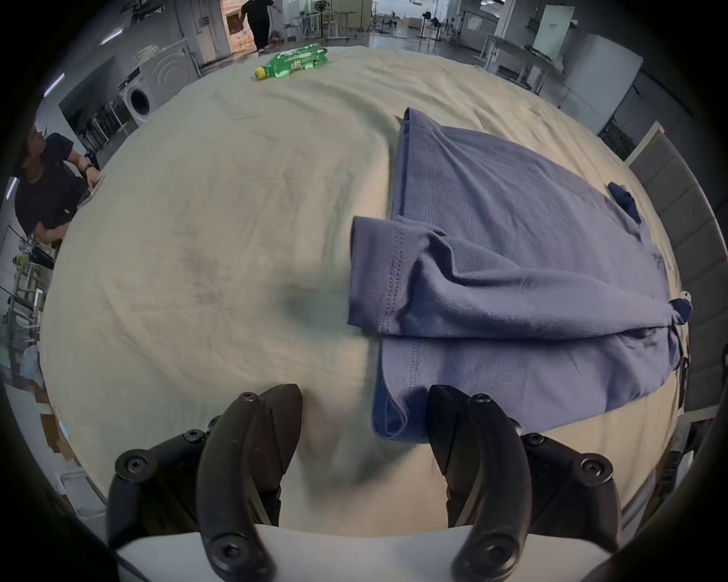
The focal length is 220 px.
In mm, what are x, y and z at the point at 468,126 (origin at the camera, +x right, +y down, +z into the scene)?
(128, -202, 192)

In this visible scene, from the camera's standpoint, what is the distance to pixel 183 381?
0.102m

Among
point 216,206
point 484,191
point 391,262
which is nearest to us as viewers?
point 391,262

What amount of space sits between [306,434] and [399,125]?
28.1cm

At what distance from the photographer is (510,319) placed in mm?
130

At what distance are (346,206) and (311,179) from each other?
0.040 metres

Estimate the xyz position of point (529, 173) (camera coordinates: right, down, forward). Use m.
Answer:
(0.209, -0.150, 0.193)

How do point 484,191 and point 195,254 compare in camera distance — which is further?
point 484,191

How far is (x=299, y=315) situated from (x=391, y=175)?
12.6cm

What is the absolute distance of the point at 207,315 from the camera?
117 millimetres

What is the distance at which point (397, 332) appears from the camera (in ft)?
0.435

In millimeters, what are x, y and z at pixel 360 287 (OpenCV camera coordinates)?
(-2, -3, 121)

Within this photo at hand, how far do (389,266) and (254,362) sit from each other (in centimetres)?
9.6

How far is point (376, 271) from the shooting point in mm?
120

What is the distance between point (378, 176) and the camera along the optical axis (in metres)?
0.150

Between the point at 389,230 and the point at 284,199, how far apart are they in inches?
3.27

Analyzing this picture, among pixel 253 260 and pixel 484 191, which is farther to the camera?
pixel 484 191

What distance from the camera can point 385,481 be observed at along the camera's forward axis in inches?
3.80

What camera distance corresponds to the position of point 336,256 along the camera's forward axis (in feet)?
0.470

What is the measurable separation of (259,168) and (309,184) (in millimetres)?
58

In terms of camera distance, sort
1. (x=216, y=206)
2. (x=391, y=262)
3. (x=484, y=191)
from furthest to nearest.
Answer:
(x=484, y=191)
(x=216, y=206)
(x=391, y=262)

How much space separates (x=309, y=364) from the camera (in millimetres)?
130
